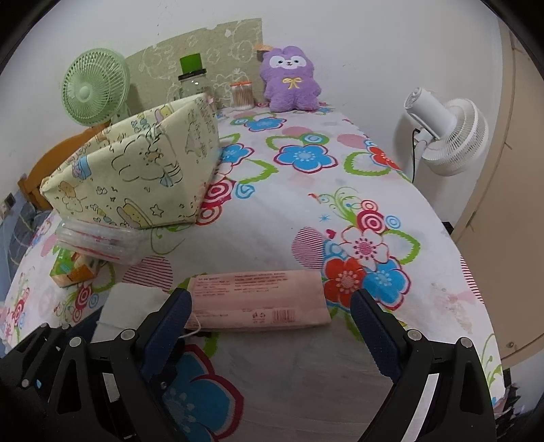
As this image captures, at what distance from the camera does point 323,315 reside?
4.55 inches

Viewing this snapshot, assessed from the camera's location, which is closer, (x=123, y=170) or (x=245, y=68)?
(x=123, y=170)

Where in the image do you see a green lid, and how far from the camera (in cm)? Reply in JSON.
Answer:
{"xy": [191, 63], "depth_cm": 34.3}

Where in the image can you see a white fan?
(448, 132)

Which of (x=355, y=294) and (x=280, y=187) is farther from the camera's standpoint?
(x=280, y=187)

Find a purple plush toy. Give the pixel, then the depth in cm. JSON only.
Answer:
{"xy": [290, 80], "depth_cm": 39.0}

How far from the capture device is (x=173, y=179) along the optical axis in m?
0.15

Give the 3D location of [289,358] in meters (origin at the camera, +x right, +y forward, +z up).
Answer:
(0.011, 0.104, -0.071)

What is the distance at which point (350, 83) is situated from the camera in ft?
1.59

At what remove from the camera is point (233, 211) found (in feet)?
0.64

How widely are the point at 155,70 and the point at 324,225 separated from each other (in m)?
0.68

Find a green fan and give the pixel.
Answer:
(91,88)

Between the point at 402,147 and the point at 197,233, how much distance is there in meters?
0.79

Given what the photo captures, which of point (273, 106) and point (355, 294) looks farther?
point (273, 106)

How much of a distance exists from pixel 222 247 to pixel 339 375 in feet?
0.42

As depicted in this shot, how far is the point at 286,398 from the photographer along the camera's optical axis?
0.09 metres

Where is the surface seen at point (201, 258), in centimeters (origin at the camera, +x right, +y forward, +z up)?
(-5.5, 16.0, -2.1)

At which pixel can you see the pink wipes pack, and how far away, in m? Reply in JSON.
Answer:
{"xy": [258, 299], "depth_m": 0.124}

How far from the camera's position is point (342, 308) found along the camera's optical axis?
121mm

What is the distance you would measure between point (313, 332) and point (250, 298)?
45 mm

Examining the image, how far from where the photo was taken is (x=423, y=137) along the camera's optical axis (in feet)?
1.46

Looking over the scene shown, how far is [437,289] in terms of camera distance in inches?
4.51
